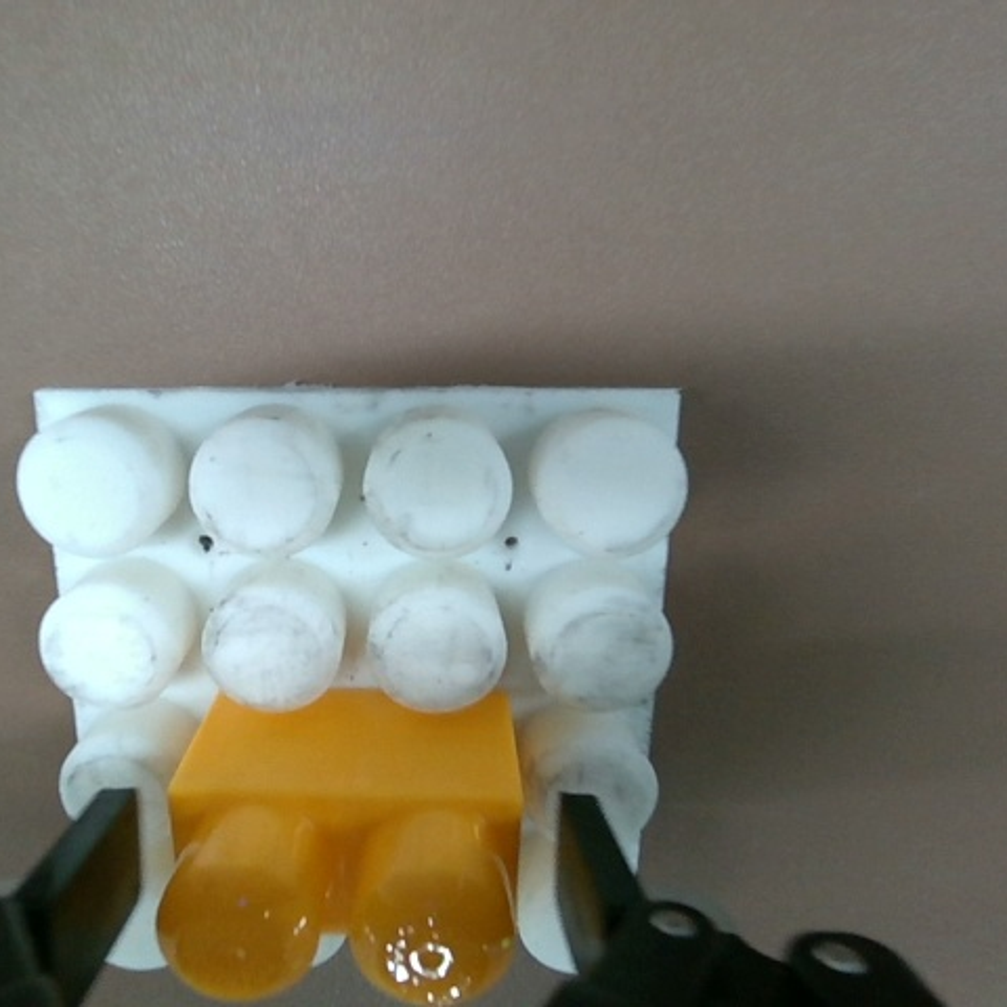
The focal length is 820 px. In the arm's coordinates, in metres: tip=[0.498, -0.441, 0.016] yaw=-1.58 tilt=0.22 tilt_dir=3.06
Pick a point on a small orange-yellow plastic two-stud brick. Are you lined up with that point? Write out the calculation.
Small orange-yellow plastic two-stud brick: at (359, 817)
Where the gripper would land: (349, 820)
Error right in the image ~ 0.004 m
Error up in the image ~ 0.018 m
Image right, in the arm's axes = (cos(yaw), sin(yaw)) = (cos(-1.58), sin(-1.58)) = (-0.009, -1.000)
Image up, in the arm's axes = (-sin(yaw), cos(yaw)) = (1.000, -0.009)
Move = error right * image right + error up * image up = 0.004 * (-0.009, -1.000) + 0.018 * (1.000, -0.009) = (0.018, -0.004) m
Target = tip + move = (0.498, -0.441) + (0.018, -0.004) = (0.516, -0.445) m
Length of the move = sqrt(0.018**2 + (-0.004)**2) = 0.018 m
Lined up (within 0.02 m)? 0.018 < 0.02, so yes
